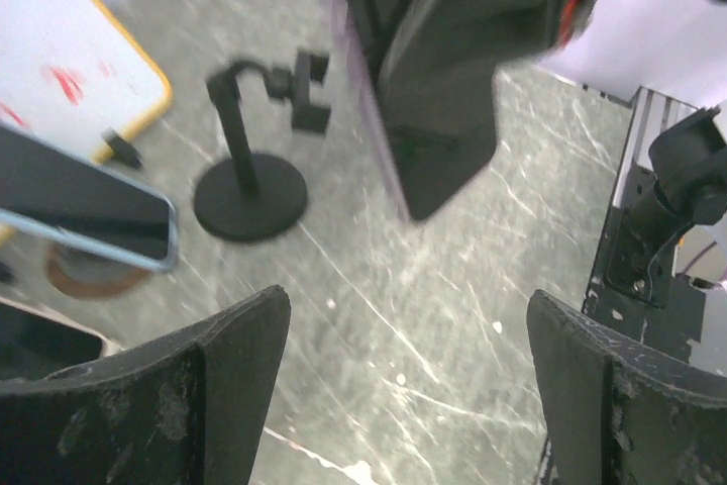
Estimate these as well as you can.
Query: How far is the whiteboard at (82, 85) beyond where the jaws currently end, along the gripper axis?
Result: Roughly 0.294 metres.
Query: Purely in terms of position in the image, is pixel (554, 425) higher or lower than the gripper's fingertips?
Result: In the image, pixel (554, 425) appears lower than the gripper's fingertips.
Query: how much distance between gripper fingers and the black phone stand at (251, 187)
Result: It's 0.334 metres.
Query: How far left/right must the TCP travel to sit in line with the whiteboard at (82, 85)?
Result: It comes to 0.324 metres left.
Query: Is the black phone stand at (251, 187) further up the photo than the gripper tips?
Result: Yes.
